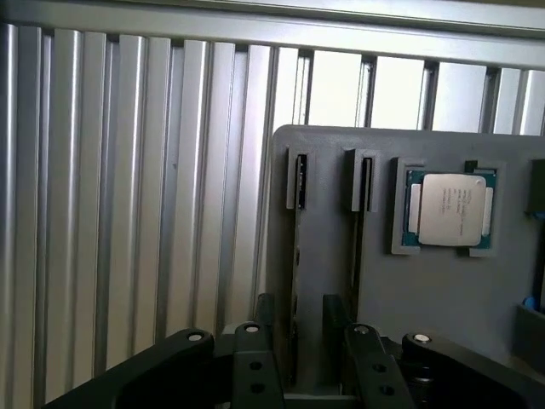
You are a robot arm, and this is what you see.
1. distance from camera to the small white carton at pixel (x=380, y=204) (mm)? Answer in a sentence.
I can't tell, because I don't see any small white carton.
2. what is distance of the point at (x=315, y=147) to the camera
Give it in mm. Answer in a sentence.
The scene depth at the point at (x=315, y=147) is 205 millimetres.
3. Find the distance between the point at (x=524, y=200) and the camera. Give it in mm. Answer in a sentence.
The estimated depth of the point at (x=524, y=200) from the camera is 207 millimetres.
